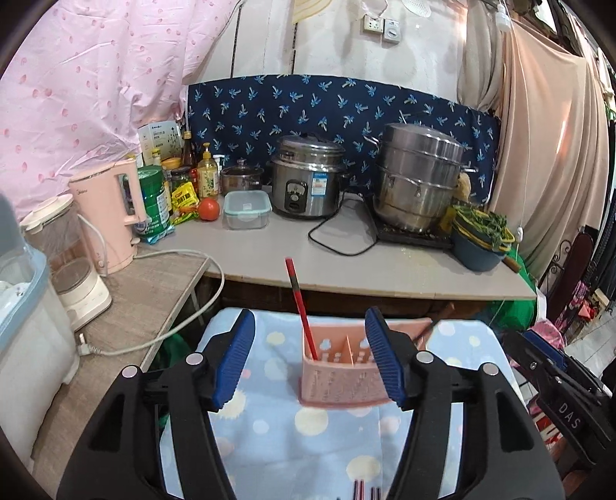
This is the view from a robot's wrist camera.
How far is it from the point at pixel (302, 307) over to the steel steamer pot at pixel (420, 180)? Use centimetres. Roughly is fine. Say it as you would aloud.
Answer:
fifty-three centimetres
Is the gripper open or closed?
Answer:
The gripper is open.
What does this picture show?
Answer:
It shows a gripper with blue-padded fingers facing a pink holder on a dotted table, with a busy kitchen counter behind it.
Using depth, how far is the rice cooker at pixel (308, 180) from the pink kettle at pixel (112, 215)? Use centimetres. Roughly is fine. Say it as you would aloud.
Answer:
fifty-six centimetres
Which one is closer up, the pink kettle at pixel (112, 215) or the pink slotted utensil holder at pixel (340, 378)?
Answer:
the pink slotted utensil holder
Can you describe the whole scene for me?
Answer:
A cluttered kitchen has a counter holding a rice cooker, a tall steel steamer pot, a clear container and a group of bottles and jars. In front of it is a table with a light blue dotted cover, where a pink divided holder has a red stick standing in it. Curtains hang on both sides, and a dark blue patterned cloth hangs behind the counter.
